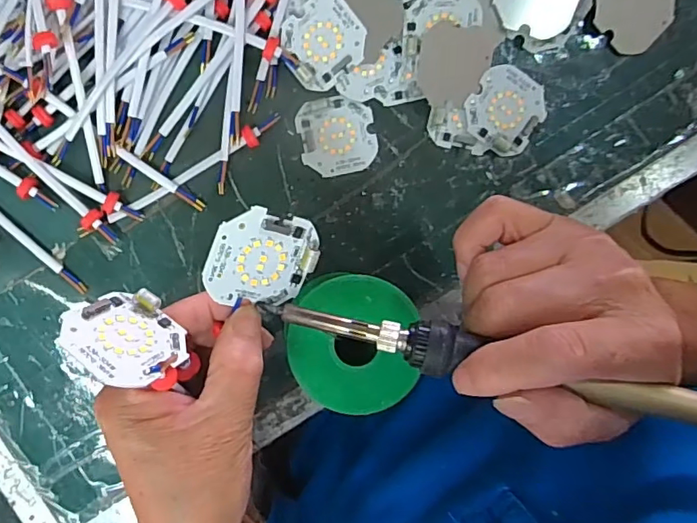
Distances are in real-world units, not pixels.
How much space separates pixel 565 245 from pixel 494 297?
3.8 centimetres

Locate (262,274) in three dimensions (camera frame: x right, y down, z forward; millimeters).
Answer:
(-40, 6, 232)

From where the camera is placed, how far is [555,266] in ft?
0.74

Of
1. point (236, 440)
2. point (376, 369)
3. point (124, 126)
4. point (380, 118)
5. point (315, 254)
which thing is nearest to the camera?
point (236, 440)

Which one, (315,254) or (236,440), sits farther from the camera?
(315,254)

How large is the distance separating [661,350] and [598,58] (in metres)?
0.21

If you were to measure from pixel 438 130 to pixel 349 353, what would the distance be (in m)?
0.15

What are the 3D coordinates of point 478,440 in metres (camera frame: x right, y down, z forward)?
(0.062, 0.091, 0.285)

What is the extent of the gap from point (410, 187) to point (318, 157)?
60mm

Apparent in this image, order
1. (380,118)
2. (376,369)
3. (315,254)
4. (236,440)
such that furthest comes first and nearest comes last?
(380,118) → (376,369) → (315,254) → (236,440)

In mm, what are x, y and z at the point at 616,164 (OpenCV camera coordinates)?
(159, -60, 359)

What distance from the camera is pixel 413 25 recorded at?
12.72 inches

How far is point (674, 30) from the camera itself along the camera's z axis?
360 millimetres

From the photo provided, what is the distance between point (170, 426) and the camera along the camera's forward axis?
0.21m

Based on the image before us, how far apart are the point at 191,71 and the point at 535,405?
0.841 feet

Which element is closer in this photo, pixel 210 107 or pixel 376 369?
pixel 376 369

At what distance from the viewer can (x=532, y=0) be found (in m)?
0.33

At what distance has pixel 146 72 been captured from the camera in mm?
294

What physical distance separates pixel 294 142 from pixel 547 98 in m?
0.16

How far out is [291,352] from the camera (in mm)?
262

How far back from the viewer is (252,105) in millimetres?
320

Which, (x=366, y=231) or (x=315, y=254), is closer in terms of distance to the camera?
(x=315, y=254)

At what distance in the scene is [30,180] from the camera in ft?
0.95
